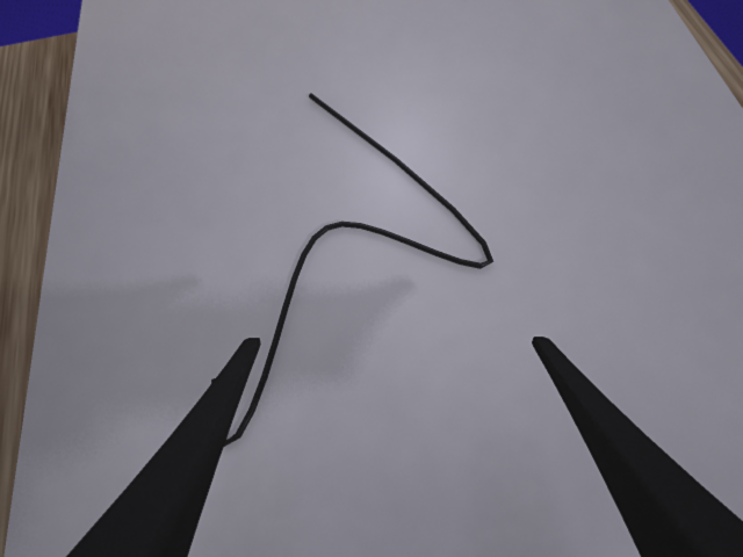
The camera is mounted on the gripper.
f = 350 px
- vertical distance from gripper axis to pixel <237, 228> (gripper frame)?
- Up: 0.9 cm.
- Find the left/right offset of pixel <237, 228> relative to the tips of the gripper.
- Left: 9.0 cm.
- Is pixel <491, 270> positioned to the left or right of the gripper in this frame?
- Right.
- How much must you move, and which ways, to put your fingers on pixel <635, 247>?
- Right: 14.2 cm, then up: 0.3 cm, then forward: 7.7 cm.
